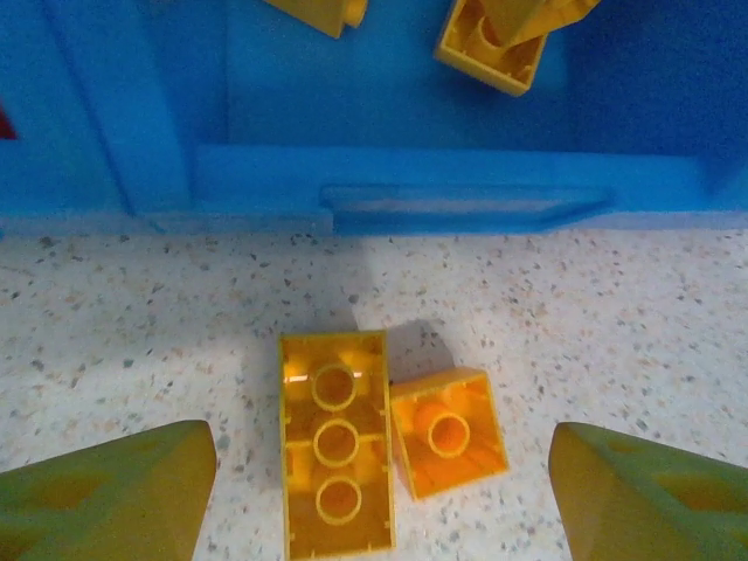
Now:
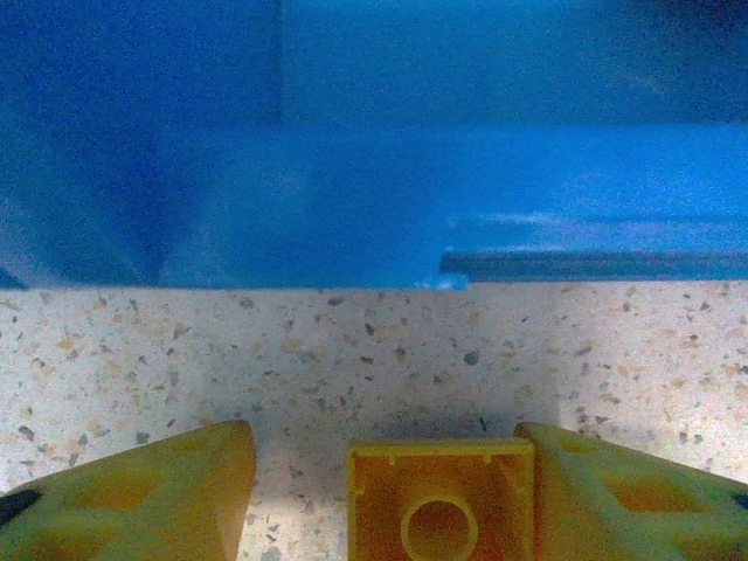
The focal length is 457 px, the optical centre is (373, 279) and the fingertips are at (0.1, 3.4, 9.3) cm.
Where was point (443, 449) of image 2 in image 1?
[335, 334]
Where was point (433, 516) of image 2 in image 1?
[330, 378]
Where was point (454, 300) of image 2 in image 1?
[341, 262]
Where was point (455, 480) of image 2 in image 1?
[342, 356]
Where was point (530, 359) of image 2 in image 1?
[389, 298]
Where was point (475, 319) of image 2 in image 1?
[355, 274]
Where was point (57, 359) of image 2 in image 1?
[64, 310]
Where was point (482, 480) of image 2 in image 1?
[357, 355]
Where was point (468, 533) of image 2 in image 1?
[351, 387]
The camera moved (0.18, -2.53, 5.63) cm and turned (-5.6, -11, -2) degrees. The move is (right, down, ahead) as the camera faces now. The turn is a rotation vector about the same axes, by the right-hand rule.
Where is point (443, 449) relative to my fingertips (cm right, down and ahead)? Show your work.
Match in image 1: (335, 334)
Lens distortion: small
With the camera's turn undone = (335, 334) rotated by (5.6, 11, 2) degrees = (422, 289)
Parallax in y = 289 - 449 = -160 px
Pixels from centre = 289 - 279 = 10 px
Depth = (focal length · move down - pixels from centre · move ahead) / parallax = (457 · (-2.53) - 10 · 5.63) / (-160) = (-1156.21 - 56.3) / (-160) = -1212.51 / (-160) = 7.6 cm
Right of the camera = (x - centre x) · depth / focal length = (443 - 373) · 7.6 / 457 = 1.2 cm
Down from the camera = (y - centre y) · depth / focal length = (449 - 279) · 7.6 / 457 = 2.8 cm
Offset = (right, down, depth) - fingertips = (1.2, 2.8, 7.6) - (0.1, 3.4, 9.3) = (1.1, -0.6, -1.7) cm
Would closing now pinch that exact spot? maybe
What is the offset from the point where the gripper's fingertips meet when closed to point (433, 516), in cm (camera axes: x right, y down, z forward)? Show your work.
Match in image 1: (330, 378)
Lens distortion: small
With the camera's turn undone = (330, 378) rotated by (5.6, 11, 2) degrees = (415, 332)
Parallax in y = 332 - 516 = -184 px
Pixels from centre = 332 - 279 = 53 px
Depth = (focal length · move down - pixels from centre · move ahead) / parallax = (457 · (-2.53) - 53 · 5.63) / (-184) = (-1156.21 - 298.39) / (-184) = -1454.6 / (-184) = 7.9 cm
Right of the camera = (x - centre x) · depth / focal length = (433 - 373) · 7.9 / 457 = 1.0 cm
Down from the camera = (y - centre y) · depth / focal length = (516 - 279) · 7.9 / 457 = 4.1 cm
Offset = (right, down, depth) - fingertips = (1.0, 4.1, 7.9) - (0.1, 3.4, 9.3) = (0.9, 0.7, -1.4) cm
Would closing now pinch that exact spot? yes
